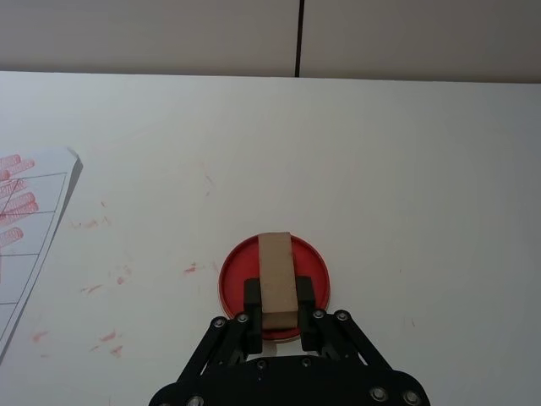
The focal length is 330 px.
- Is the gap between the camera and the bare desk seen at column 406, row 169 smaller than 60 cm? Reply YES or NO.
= YES
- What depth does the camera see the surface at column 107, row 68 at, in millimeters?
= 340
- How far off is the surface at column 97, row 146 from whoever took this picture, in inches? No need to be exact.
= 11
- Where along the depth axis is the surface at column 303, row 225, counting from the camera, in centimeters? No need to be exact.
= 23
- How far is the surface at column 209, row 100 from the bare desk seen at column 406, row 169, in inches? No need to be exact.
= 7
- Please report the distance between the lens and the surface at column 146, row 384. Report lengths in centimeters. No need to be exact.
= 17
